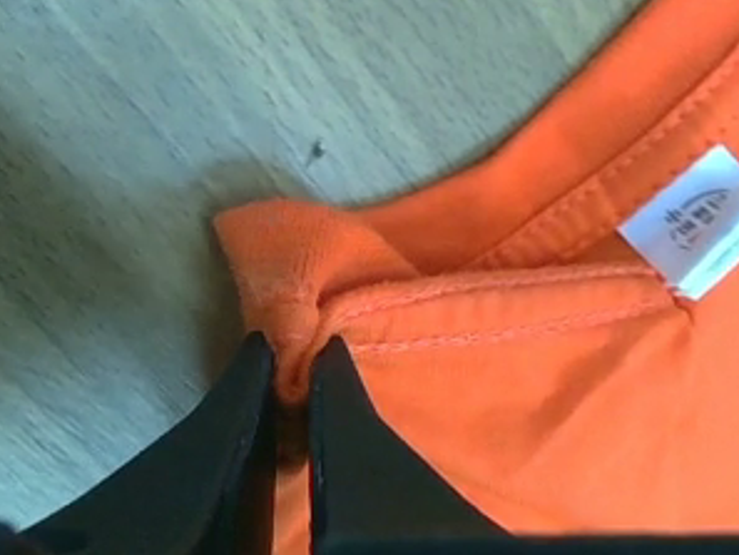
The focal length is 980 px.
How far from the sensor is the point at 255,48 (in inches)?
6.14

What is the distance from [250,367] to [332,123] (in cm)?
5.3

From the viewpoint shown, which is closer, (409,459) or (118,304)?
(409,459)

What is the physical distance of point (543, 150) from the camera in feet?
0.605

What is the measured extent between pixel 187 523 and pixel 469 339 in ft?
0.353

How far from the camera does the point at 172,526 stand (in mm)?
80

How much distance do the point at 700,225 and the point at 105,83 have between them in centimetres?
11.5

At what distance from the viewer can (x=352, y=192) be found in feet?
0.561

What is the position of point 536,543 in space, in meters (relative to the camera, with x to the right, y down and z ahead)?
(0.006, 0.009, 0.035)

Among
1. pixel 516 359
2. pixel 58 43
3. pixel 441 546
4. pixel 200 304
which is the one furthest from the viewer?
pixel 516 359

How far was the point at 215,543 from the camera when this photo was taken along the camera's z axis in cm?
7.8

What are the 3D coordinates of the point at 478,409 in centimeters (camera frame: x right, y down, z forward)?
(2.1, 2.5, 19.0)

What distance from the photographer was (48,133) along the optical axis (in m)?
0.146

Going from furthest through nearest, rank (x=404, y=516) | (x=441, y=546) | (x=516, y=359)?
(x=516, y=359) > (x=404, y=516) > (x=441, y=546)

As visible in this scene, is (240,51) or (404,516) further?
(240,51)

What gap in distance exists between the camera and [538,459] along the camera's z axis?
0.197 meters

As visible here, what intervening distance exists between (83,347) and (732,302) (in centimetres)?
13.5

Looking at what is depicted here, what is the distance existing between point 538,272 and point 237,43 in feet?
0.233

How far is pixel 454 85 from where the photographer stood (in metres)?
0.174

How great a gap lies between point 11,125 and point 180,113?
0.085 feet

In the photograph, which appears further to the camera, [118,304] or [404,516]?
[118,304]

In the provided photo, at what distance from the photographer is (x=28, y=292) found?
151 millimetres

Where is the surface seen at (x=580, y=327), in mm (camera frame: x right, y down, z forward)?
(41, 10, 193)
